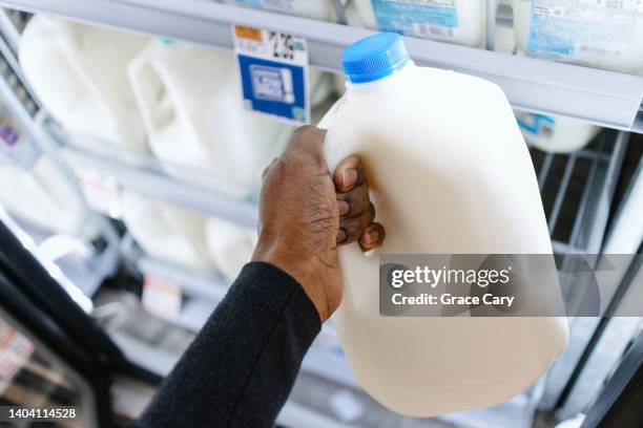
Distance of the blue plastic cap located at (374,58) from the lens in centimeters?
57.6
Distance of the gallon milk jug located at (437,210) from the lens in centimeters?
60.2
Distance of the spot at pixel (575,52) from the lens in centimeters?
60.6
Distance of the spot at pixel (471,216) from the lens in centimeters?
59.6
Distance of the spot at pixel (251,297) from the lens in centimeters?
59.5
Distance of the spot at pixel (328,213) from the lens in centimeters?
62.0
Let me check the distance from the gallon milk jug located at (437,210) to the blue plastic cap located at (374,58). I need it in centimeters.
10.9
